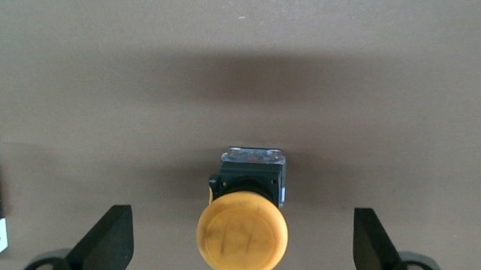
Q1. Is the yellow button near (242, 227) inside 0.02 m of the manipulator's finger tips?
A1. Yes

